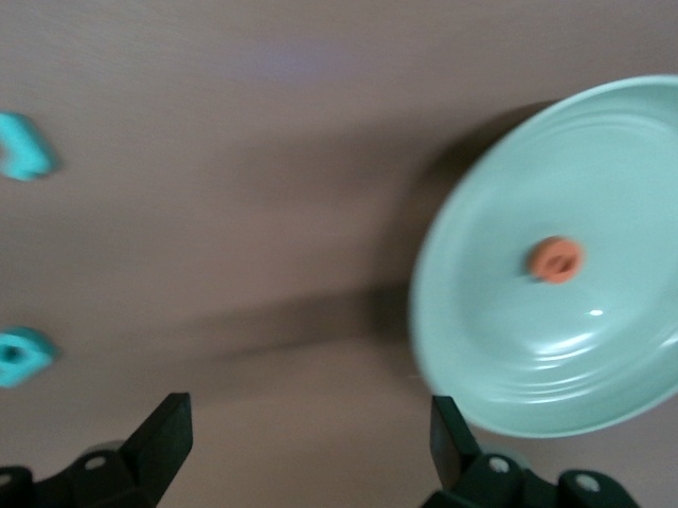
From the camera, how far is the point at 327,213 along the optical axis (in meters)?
0.20

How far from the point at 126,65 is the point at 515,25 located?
169 millimetres

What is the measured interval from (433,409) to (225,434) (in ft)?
0.53

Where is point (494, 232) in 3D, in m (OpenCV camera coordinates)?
(0.078, -0.012, 0.209)

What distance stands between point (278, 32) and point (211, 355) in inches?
6.53

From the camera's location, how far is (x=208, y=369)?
0.23m

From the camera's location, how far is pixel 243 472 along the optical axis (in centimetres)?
26.2

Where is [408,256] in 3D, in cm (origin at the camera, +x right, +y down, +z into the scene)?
(3.5, 0.1, 21.7)

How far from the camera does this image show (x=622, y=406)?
0.25 m

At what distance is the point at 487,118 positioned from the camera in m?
0.20

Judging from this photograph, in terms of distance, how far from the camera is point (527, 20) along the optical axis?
181 mm

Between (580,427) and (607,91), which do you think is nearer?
(607,91)

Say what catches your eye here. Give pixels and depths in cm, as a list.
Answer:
- green plate (593, 360): 24.9 cm

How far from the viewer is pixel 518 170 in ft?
0.65

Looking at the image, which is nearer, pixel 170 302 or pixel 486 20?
pixel 486 20

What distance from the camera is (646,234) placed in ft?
0.73

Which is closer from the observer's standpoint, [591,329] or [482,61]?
[482,61]

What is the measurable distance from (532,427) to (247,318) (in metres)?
0.18
